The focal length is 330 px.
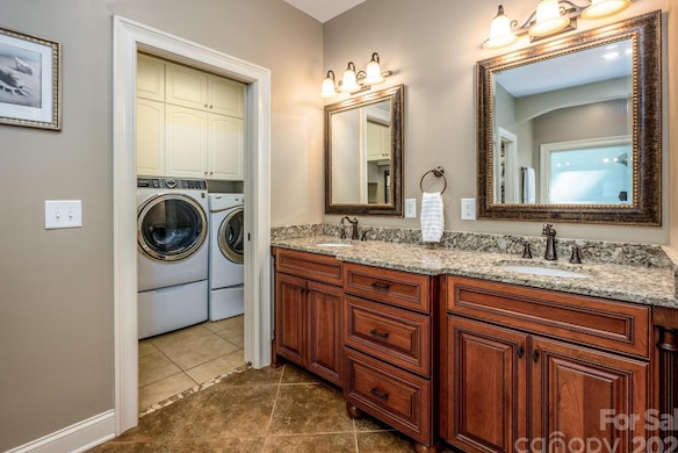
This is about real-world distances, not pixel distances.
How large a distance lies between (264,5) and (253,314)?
2.10 metres

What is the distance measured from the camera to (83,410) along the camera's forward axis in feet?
5.08

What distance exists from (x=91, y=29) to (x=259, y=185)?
1.10 meters

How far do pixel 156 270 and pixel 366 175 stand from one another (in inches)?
75.5

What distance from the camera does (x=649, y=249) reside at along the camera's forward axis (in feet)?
4.32

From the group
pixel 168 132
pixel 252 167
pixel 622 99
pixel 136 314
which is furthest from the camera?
pixel 168 132

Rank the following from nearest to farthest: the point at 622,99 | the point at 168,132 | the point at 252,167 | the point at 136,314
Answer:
1. the point at 622,99
2. the point at 136,314
3. the point at 252,167
4. the point at 168,132

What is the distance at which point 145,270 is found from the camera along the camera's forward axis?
2.72m

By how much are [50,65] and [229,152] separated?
1942 millimetres

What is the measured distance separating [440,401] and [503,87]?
1.59 meters

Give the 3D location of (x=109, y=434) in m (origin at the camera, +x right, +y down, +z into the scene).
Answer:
(-1.10, 1.01, 1.60)

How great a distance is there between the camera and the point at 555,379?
1.08 meters

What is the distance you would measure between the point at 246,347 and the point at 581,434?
6.37 feet

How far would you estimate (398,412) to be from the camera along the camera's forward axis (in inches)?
58.2

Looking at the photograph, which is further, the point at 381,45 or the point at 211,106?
the point at 211,106

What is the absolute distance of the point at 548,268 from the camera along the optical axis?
146cm

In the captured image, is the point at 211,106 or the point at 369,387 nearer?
the point at 369,387

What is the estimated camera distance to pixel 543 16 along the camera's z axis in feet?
4.82

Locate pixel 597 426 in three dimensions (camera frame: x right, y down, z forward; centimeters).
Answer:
(82, 64, 101)

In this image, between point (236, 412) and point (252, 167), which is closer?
point (236, 412)

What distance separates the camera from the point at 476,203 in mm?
1811

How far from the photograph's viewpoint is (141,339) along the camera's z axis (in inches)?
108

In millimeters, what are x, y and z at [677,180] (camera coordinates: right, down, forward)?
(1179, -159, 1106)
